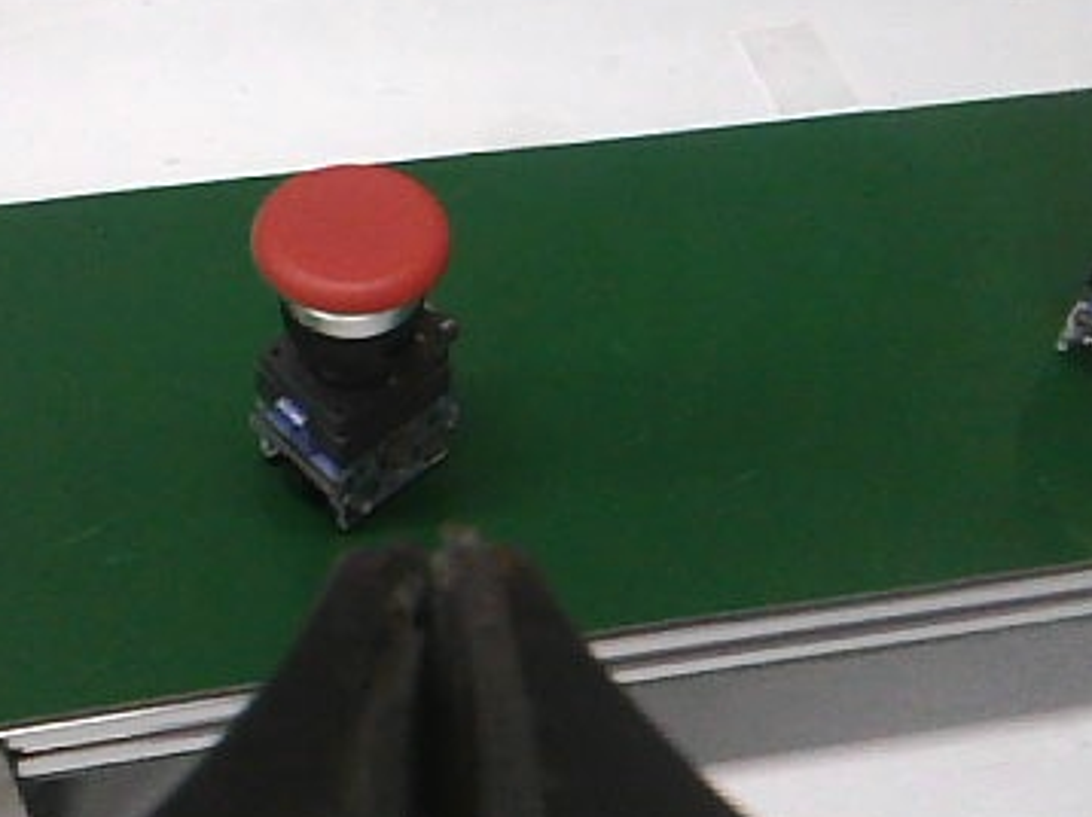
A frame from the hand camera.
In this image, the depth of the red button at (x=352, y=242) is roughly 28.6 cm.
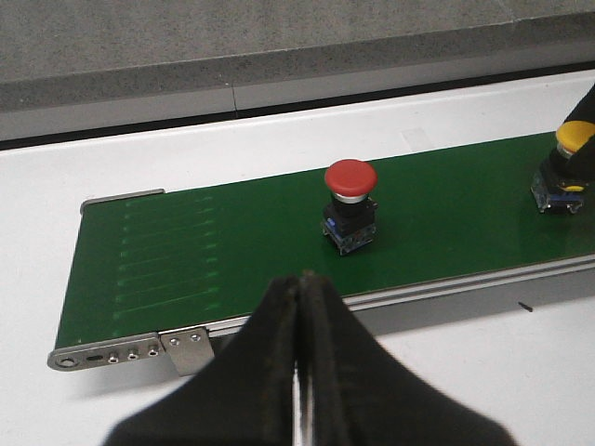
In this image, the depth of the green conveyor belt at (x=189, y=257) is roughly 38.5 cm.
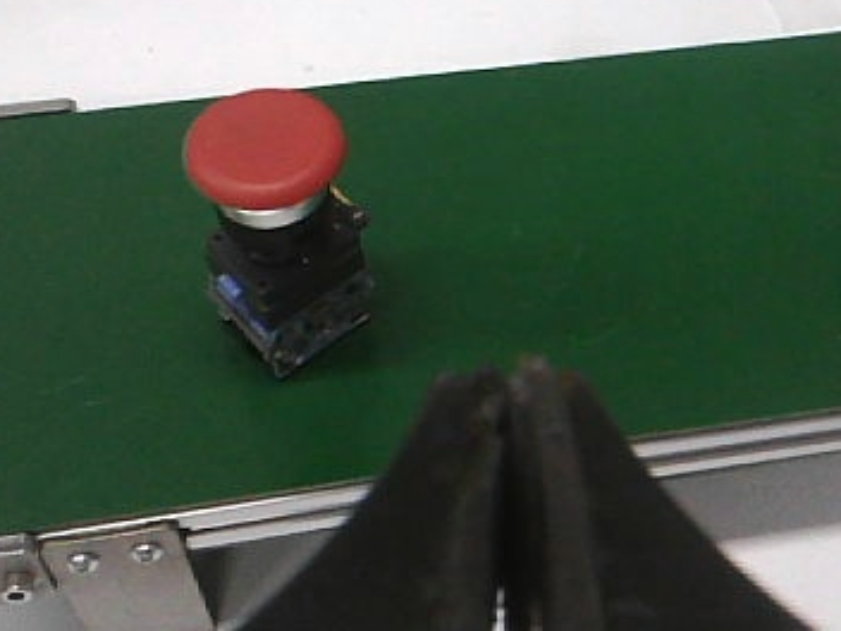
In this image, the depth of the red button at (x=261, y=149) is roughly 28.0 cm.
